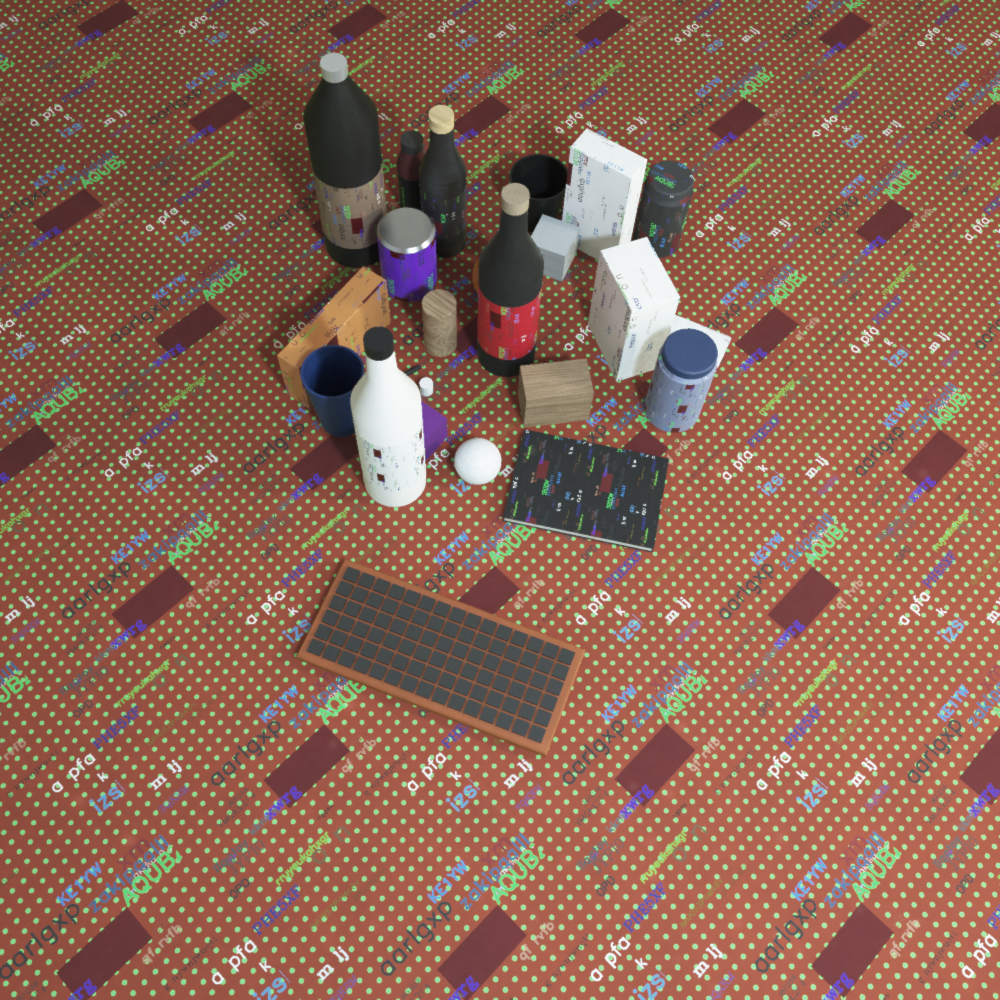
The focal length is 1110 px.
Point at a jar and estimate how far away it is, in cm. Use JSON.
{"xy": [664, 206], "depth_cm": 143.1}
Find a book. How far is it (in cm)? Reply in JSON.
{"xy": [587, 490], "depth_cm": 135.5}
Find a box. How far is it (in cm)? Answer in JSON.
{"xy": [631, 307], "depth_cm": 130.3}
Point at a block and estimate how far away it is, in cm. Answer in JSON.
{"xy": [556, 245], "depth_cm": 146.8}
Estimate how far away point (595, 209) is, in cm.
144.6
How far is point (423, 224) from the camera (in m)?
1.405
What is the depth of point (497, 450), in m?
1.341
